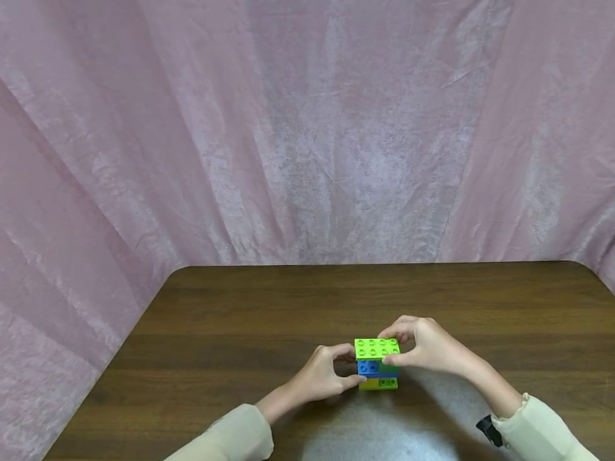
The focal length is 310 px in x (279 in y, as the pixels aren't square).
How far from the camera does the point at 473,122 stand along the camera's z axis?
0.465 metres

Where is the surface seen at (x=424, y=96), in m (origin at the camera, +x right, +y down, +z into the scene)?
(0.179, -0.227, 0.451)

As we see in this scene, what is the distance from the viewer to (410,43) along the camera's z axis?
40.4 cm

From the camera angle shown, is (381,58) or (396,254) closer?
(381,58)

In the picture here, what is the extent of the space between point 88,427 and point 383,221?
0.629 meters

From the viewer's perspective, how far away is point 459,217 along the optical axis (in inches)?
24.30

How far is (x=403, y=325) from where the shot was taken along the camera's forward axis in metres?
0.419

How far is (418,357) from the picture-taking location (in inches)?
15.01

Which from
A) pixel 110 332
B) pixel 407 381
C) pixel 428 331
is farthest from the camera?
pixel 110 332

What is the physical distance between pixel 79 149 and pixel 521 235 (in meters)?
0.865

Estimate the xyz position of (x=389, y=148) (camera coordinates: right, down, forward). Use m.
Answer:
(0.142, -0.158, 0.519)

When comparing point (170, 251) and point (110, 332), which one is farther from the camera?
point (170, 251)

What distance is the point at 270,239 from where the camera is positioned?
29.01 inches

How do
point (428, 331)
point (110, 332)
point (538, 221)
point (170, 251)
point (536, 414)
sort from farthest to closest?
point (170, 251) > point (110, 332) > point (538, 221) > point (428, 331) > point (536, 414)

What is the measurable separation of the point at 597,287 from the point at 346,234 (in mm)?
565

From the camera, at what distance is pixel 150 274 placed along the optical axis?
29.62 inches

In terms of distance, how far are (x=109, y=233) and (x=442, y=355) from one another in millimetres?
631

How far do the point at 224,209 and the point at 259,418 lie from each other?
437mm

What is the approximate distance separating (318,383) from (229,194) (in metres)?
0.423

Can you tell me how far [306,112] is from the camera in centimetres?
49.9

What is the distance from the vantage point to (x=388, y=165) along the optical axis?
546mm

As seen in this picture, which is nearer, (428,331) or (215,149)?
(428,331)

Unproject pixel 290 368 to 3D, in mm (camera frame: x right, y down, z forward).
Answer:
(-28, 272, 561)
